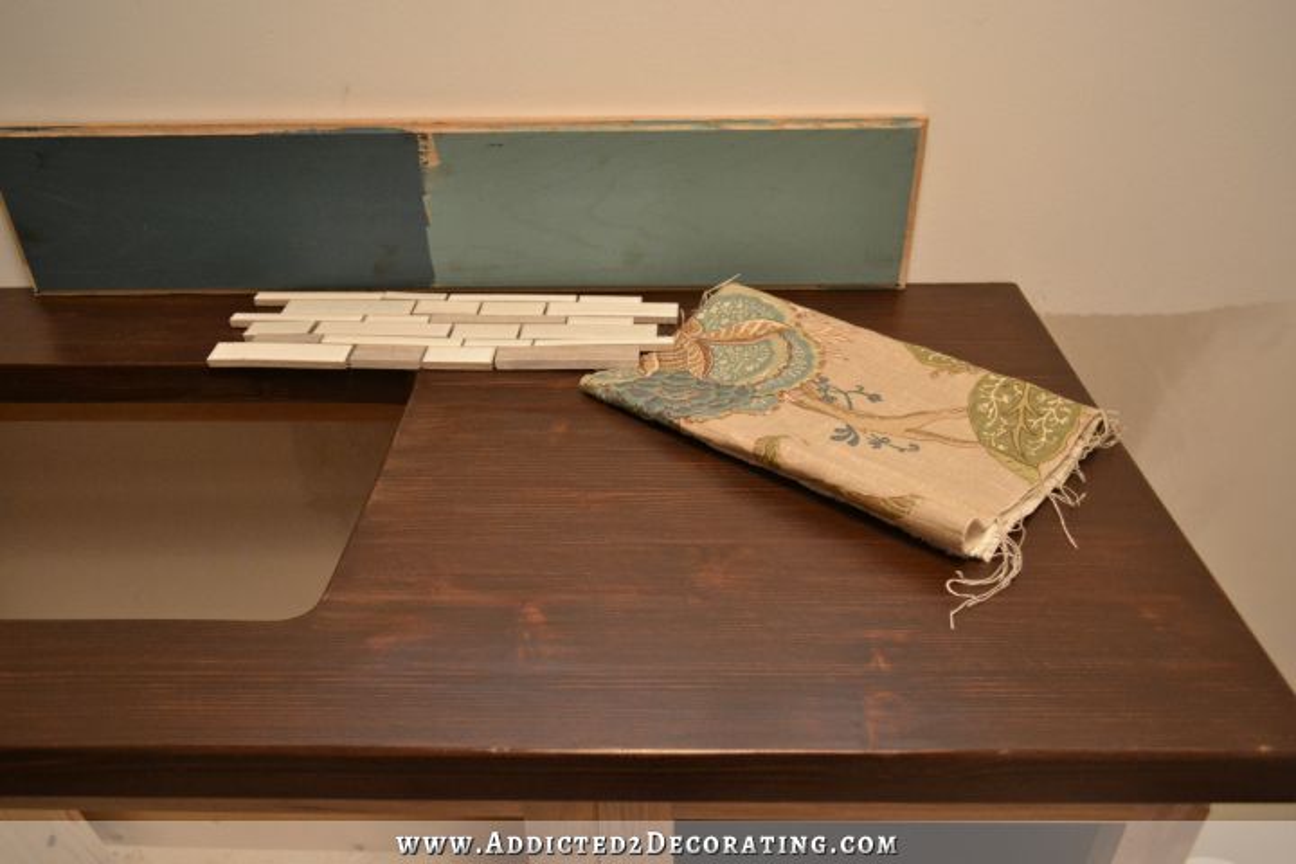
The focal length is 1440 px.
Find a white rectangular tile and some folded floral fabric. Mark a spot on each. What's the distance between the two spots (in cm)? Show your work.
White rectangular tile: at (567, 357), depth ≈ 89.8 cm
Folded floral fabric: at (870, 423), depth ≈ 83.3 cm
Offset across the image ≈ 18.4 cm
Depth offset = 89.8 - 83.3 = 6.5 cm
Straight-line distance = √(offset across the image² + depth offset²) = √(18.4² + 6.5²) = 19.5 cm
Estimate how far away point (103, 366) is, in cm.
90.7
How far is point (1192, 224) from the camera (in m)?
0.98
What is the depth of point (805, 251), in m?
0.97
